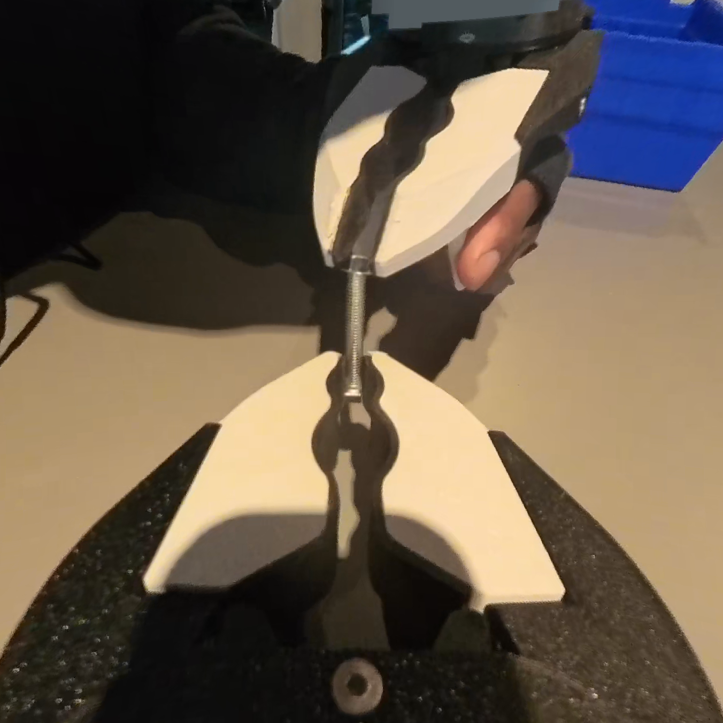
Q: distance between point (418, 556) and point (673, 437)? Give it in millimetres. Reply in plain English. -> Measured in 3D, the distance from point (418, 556) to point (673, 437) is 209 millimetres.
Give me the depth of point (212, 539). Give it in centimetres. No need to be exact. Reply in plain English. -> Relative to the camera, point (212, 539) sits at a depth of 7 centimetres.
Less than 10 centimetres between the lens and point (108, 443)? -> No
